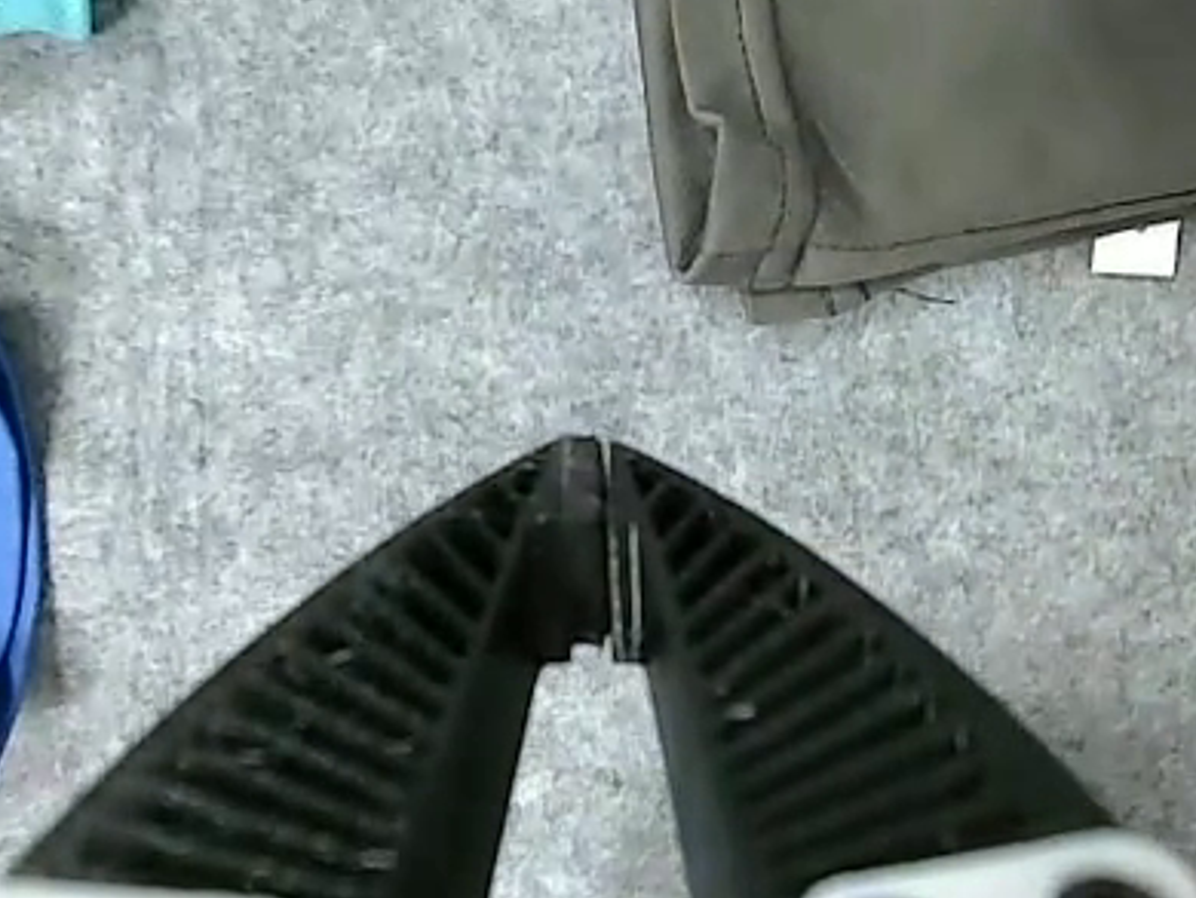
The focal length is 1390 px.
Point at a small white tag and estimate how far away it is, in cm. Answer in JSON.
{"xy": [1133, 252], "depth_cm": 23.2}
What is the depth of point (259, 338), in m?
0.237
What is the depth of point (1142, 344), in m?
0.234
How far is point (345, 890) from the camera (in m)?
0.080
